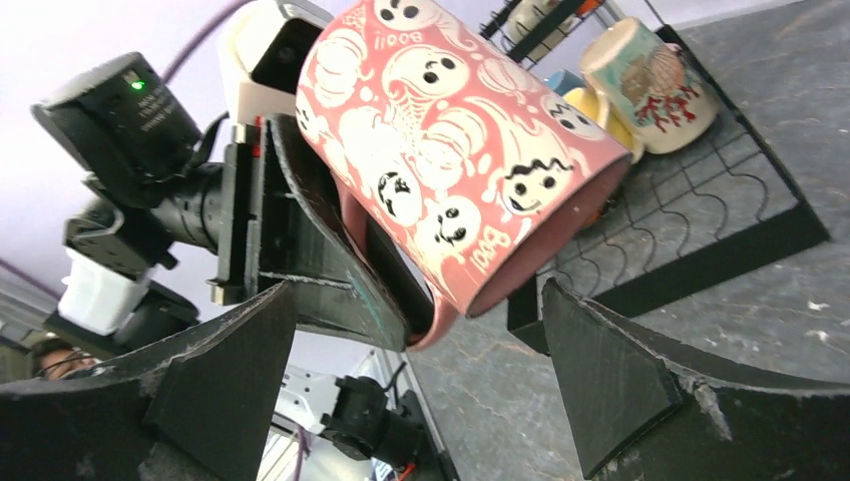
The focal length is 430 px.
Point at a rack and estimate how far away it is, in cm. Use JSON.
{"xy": [713, 215], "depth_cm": 42.3}
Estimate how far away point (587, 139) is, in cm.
13.7
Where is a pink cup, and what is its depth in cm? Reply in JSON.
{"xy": [476, 165], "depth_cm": 13.7}
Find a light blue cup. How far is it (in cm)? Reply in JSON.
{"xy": [561, 79], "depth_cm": 61.0}
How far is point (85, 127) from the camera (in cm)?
21.3
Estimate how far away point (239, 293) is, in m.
0.21
